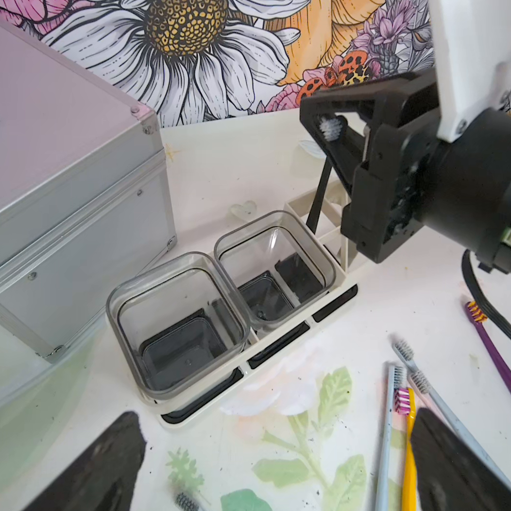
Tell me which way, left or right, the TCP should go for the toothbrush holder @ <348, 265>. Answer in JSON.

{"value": "right"}

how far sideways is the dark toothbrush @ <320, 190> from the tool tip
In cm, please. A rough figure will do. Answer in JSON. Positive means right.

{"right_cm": 3}

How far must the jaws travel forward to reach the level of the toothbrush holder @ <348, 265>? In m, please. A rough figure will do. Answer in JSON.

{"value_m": 0.15}

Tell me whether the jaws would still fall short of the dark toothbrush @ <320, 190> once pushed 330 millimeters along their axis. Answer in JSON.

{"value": false}

